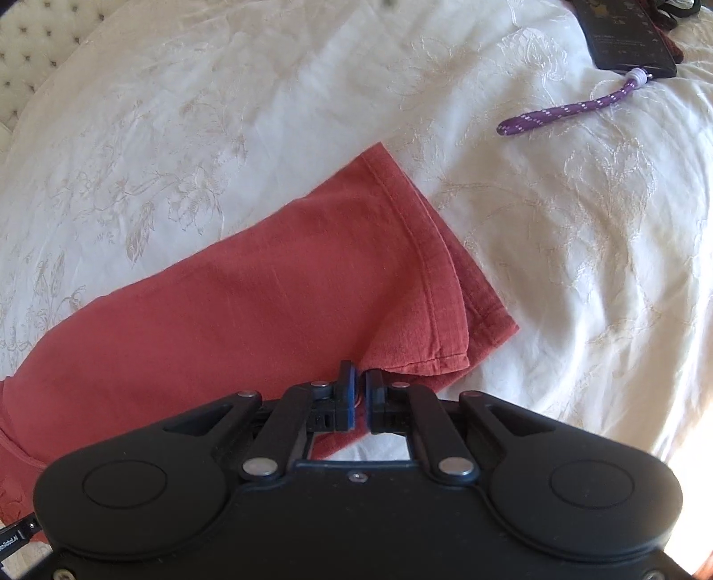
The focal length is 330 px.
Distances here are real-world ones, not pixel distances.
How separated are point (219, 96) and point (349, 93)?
0.174 metres

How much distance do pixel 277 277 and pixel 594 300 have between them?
0.579 ft

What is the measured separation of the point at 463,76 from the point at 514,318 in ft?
0.530

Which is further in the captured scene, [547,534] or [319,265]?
[319,265]

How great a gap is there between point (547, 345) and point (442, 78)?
19.1 cm

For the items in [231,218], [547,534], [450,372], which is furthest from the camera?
[231,218]

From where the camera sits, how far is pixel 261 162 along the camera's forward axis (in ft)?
0.832

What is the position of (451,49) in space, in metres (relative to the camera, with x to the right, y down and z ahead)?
(0.071, -0.187, 0.200)

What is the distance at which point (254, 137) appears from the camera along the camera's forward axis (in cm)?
25.9

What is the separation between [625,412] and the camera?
0.461 ft

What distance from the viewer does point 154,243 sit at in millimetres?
265

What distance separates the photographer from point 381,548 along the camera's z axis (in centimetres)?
3.8

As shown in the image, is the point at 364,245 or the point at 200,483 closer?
the point at 200,483

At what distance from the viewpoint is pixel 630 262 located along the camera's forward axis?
126 millimetres

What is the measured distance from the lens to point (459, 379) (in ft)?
0.473

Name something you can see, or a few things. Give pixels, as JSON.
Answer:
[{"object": "tufted headboard", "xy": [26, 40]}, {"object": "purple cord", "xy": [575, 109]}]

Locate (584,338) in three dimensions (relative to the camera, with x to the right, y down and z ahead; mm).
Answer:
(115, 24, 141)

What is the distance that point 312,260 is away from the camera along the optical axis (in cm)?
19.3
